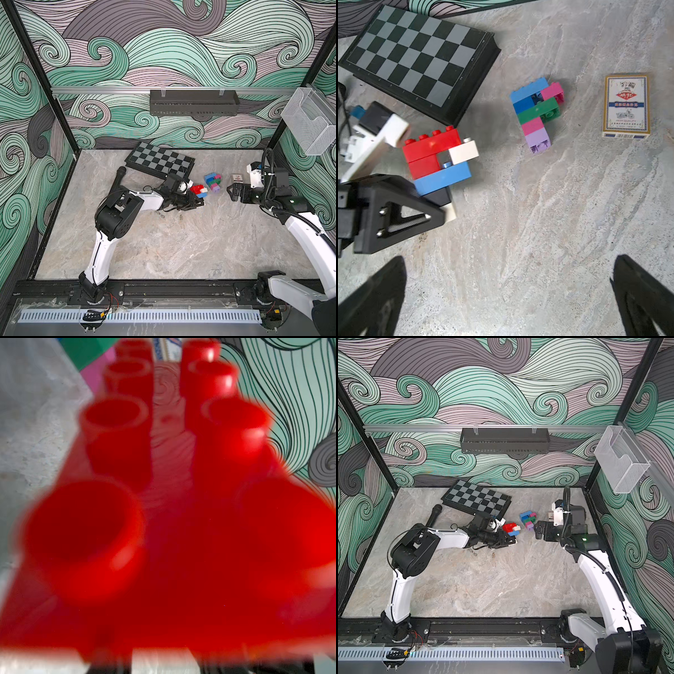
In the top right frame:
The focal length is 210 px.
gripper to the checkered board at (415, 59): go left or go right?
Left
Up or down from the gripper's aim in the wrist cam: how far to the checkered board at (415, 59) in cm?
Up: 4.6 cm
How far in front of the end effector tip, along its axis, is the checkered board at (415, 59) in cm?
About 38.5 cm
